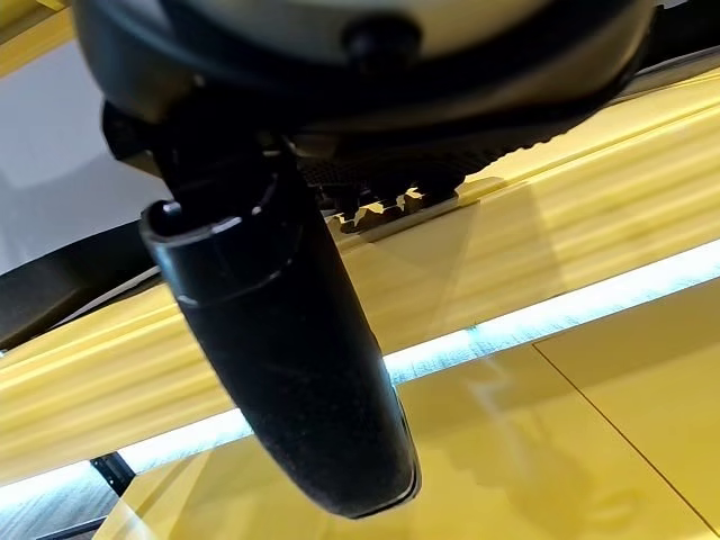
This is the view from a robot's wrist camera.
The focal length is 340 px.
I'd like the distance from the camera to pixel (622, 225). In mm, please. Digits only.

114

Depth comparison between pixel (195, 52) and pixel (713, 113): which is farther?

pixel (713, 113)

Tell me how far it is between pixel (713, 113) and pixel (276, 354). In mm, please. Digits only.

151

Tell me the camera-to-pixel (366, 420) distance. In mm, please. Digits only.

73

